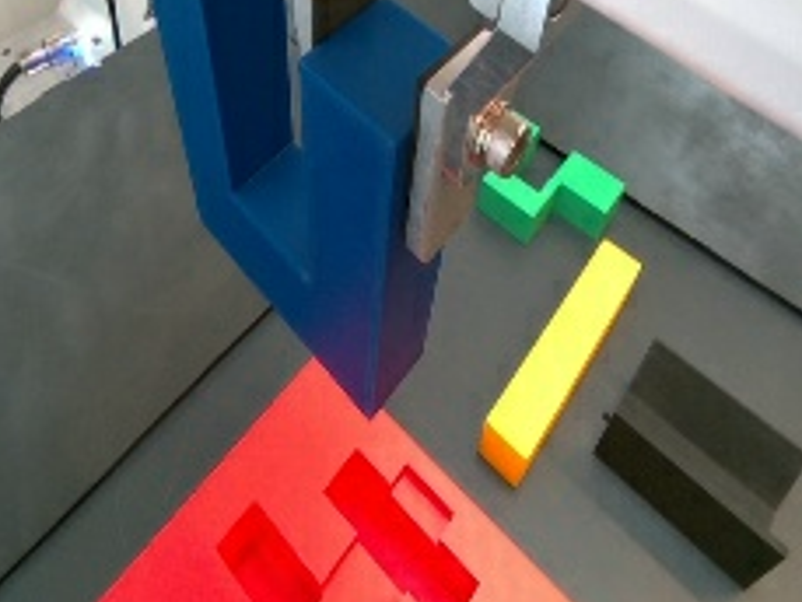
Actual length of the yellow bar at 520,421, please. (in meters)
Approx. 0.201m
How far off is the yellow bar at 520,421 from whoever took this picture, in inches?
Approx. 16.3in
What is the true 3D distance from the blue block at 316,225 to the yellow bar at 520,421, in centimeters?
Approx. 30.2cm
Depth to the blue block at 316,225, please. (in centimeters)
Approx. 16.4cm
